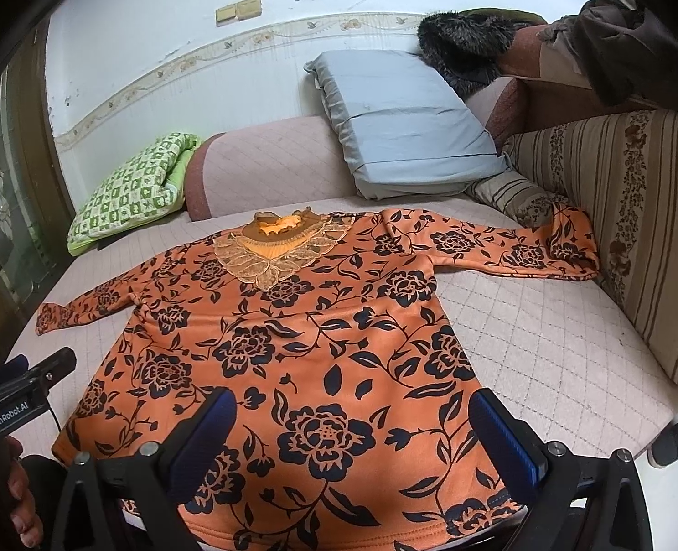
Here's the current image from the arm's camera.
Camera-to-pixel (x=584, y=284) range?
Roughly 31.7 centimetres

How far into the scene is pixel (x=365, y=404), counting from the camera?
Roughly 22.8 centimetres

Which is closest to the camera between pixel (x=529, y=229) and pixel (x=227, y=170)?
Pixel (x=529, y=229)

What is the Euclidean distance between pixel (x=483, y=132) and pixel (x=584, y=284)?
Roughly 44.1 centimetres

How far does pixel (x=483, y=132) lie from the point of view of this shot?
Roughly 55.9 centimetres

